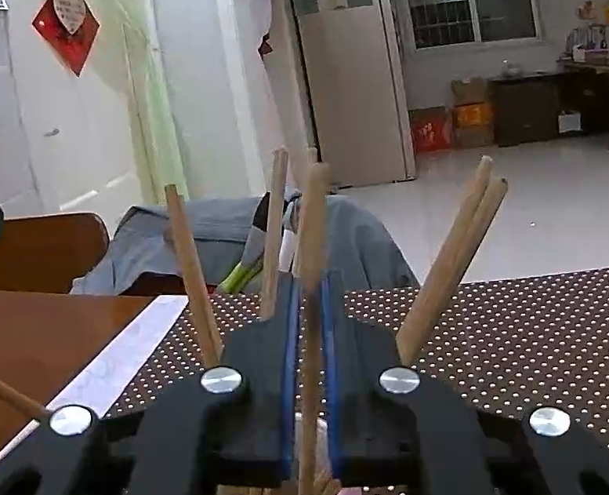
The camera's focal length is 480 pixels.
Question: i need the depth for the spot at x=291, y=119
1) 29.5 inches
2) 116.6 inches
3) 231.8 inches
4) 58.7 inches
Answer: 2

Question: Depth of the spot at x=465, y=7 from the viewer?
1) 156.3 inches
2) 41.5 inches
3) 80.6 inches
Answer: 1

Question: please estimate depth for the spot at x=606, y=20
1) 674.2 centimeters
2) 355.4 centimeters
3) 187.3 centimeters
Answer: 2

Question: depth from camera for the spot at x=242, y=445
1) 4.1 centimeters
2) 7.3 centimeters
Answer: 2

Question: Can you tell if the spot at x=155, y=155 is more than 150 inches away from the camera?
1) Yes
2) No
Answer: 2

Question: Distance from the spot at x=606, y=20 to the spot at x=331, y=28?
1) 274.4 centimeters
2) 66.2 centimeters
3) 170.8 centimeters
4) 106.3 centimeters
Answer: 1

